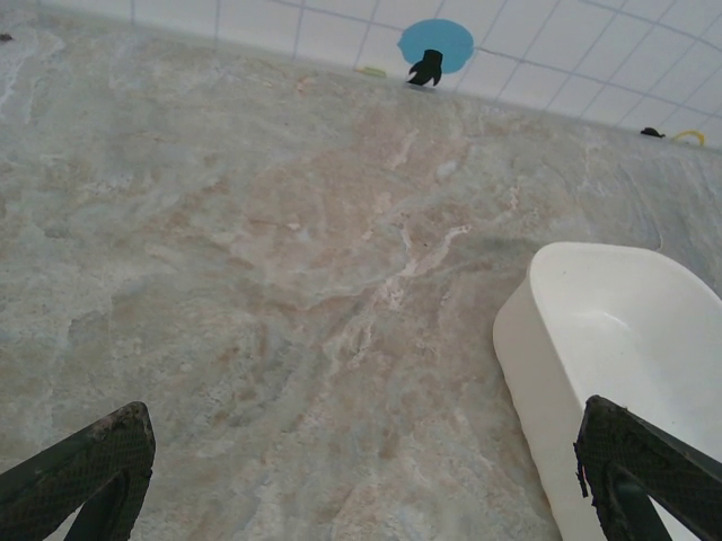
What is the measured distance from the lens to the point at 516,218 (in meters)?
0.397

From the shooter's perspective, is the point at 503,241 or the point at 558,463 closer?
the point at 558,463

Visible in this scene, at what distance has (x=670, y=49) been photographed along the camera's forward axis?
0.547 metres

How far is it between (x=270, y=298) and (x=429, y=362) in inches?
4.21

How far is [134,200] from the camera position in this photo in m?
0.281

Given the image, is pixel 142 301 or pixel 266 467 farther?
pixel 142 301

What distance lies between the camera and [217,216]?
29.4cm

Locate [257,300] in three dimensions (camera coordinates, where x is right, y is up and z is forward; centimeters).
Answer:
(-6.1, -1.7, 26.7)

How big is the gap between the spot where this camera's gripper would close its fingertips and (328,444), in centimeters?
14.7

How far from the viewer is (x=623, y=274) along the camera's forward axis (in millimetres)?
316

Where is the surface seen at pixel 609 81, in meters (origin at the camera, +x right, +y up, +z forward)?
(0.327, 0.250, 0.572)

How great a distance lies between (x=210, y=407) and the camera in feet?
0.729

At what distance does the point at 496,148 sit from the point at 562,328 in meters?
0.216

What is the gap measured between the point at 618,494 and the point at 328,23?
0.483 meters

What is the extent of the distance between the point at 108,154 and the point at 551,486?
34.2 centimetres

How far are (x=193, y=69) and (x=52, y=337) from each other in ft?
0.862

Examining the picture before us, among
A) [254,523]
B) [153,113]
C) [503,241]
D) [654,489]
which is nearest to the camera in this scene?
[654,489]

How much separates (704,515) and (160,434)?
0.209 m

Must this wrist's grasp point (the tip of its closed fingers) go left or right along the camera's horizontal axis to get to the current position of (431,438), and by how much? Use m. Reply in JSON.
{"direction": "right", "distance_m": 0.039}

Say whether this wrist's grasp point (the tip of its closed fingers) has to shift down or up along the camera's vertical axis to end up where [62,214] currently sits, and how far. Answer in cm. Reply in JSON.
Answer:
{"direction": "up", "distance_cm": 6.7}

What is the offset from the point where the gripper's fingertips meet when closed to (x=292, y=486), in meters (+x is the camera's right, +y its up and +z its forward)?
(-0.034, -0.071, 0.117)

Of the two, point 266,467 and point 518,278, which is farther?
point 518,278

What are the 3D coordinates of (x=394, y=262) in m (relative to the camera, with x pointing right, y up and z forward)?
(0.025, 0.008, 0.320)

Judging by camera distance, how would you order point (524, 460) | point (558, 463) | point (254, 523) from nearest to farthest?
point (254, 523)
point (558, 463)
point (524, 460)

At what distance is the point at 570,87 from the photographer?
569 millimetres

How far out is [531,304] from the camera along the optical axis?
24.7 centimetres

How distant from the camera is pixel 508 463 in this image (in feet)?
0.835
